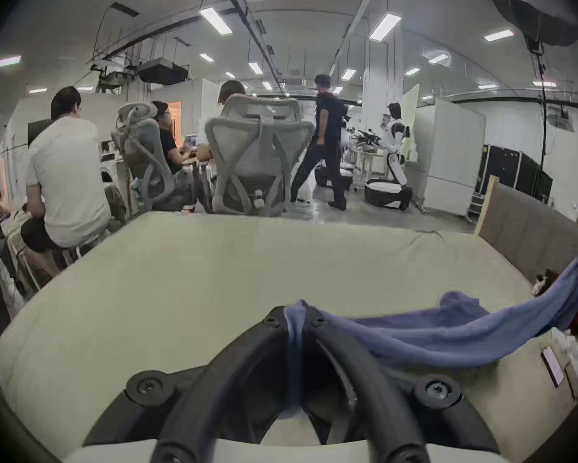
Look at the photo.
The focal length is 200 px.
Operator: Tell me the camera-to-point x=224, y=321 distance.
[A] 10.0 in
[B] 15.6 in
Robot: [B] 15.6 in
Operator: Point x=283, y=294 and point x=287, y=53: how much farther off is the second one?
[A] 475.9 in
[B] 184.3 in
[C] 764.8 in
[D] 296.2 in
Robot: [B] 184.3 in
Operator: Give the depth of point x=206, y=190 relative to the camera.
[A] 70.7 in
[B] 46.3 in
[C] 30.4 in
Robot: [B] 46.3 in
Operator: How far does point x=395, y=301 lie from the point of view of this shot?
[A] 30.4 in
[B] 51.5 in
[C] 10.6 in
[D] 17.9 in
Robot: [D] 17.9 in
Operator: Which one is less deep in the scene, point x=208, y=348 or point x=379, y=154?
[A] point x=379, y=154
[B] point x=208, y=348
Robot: [B] point x=208, y=348
